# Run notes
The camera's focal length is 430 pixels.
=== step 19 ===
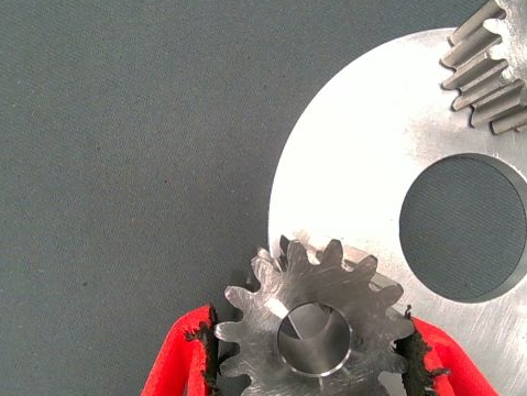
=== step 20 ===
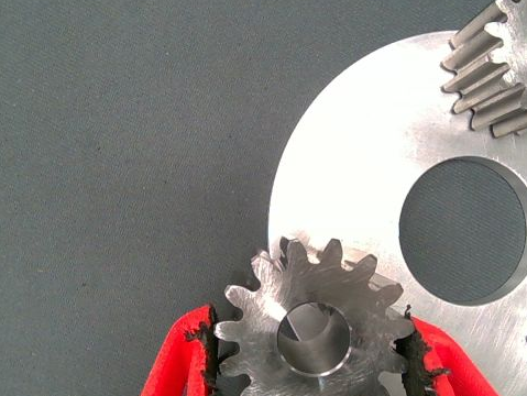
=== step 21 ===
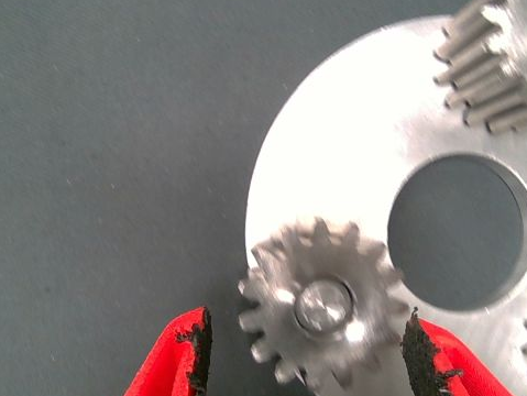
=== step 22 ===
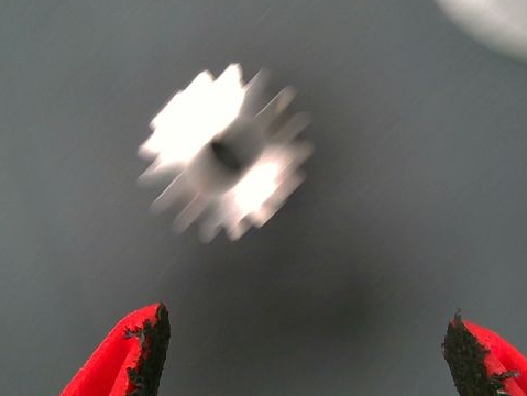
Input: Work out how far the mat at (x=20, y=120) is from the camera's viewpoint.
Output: 0.160 meters
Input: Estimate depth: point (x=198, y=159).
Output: 0.168 meters
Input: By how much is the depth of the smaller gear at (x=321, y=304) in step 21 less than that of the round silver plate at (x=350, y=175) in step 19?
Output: 0.044 meters
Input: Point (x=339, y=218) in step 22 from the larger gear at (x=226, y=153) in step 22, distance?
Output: 0.054 meters
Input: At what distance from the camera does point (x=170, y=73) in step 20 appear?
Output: 0.150 meters
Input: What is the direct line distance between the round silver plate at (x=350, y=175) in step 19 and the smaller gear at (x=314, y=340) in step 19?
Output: 0.068 meters
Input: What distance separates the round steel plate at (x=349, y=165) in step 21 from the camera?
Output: 0.135 meters
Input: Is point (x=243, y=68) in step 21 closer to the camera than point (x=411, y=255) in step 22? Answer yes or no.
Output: Yes
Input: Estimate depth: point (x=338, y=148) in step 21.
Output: 0.135 meters
